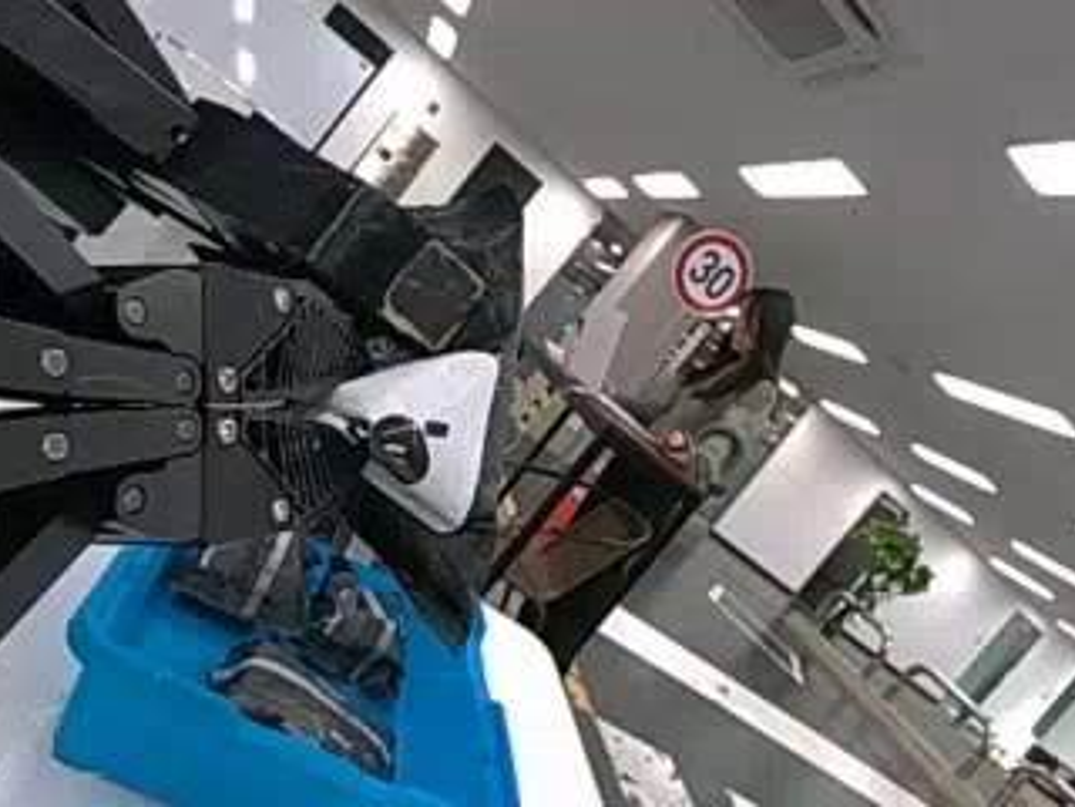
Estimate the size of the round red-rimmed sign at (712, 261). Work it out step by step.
Actual size ≈ 43.3 cm
Opposite edges: (712, 230), (712, 314)
Apparent size = 314 − 230 = 84 px
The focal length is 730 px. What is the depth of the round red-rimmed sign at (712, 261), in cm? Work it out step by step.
Depth = focal length × actual size ÷ apparent size = 730 × 43.3 ÷ 84 = 376.3 cm
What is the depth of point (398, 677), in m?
0.529
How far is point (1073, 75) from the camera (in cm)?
236.1
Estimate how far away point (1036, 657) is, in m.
6.103
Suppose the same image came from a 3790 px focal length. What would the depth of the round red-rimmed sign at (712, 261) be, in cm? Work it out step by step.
Depth = focal length × actual size ÷ apparent size = 3790 × 43.3 ÷ 84 = 1953.7 cm
